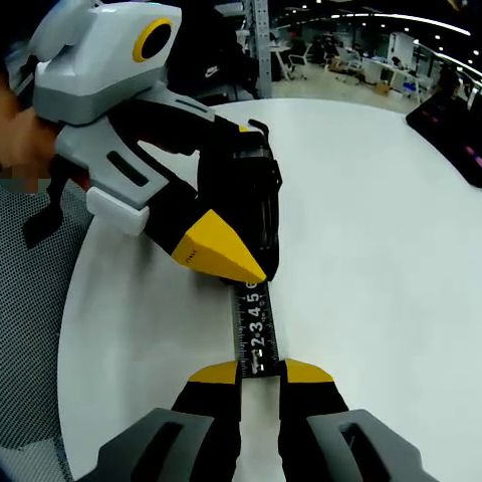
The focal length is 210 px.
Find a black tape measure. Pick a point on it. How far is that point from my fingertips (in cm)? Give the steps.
Where the fingertips would meet: at (267, 352), depth ≈ 12.5 cm
Black tape measure: at (257, 353), depth ≈ 11.0 cm
Forward = object depth - fingertip depth = 11.0 - 12.5 = -1.5 cm
Right of the fingertips ≈ -0.6 cm
Down from the fingertips ≈ -0.7 cm
Distance = √(forward² + right² + down²) = √((-1.5)² + (-0.6)² + (-0.7)²) = 1.8 cm
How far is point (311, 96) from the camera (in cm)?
204.3
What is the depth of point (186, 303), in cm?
14.9
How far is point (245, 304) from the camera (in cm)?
12.5
